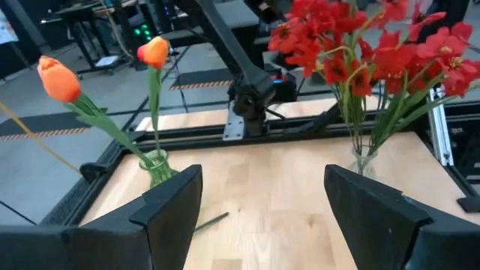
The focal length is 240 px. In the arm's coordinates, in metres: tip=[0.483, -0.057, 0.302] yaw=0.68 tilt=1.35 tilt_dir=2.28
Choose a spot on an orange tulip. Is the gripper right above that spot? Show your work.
Orange tulip: at (58, 78)
Where the gripper would land: below the picture
Gap right in the picture ≈ -0.200 m
Gap up in the picture ≈ 0.163 m
Picture right, in the arm's axes = (cos(yaw), sin(yaw)) = (cos(0.68), sin(0.68)) = (0.778, 0.629)
Picture up, in the arm's axes = (-sin(yaw), cos(yaw)) = (-0.629, 0.778)
Move = gap right × picture right + gap up × picture up = -0.200 × (0.778, 0.629) + 0.163 × (-0.629, 0.778) = (-0.258, 0.001) m
New position = tip + move = (0.483, -0.057) + (-0.258, 0.001) = (0.225, -0.056) m
Distance to move = √((-0.258)² + 0.001²) = 0.258 m
Lined up (within 0.02 m)? 0.258 ≥ 0.02, so no
